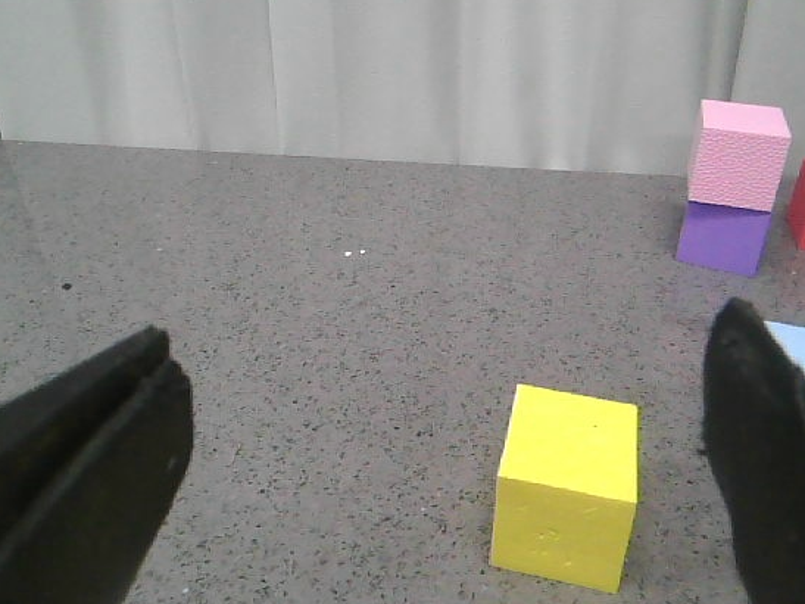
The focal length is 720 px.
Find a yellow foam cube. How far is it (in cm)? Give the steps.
Pixel: (568, 472)
Edge pixels: (549, 578), (585, 396)
Apparent size = sqrt((585 - 549)**2 + (578 - 396)**2) = 186 px
Real size ~ 8.4 cm
Depth = focal length * real size / apparent size = 720 * 8.4 / 186 = 32.5 cm
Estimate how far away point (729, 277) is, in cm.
56.9
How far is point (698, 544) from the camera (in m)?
0.359
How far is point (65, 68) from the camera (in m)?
0.717
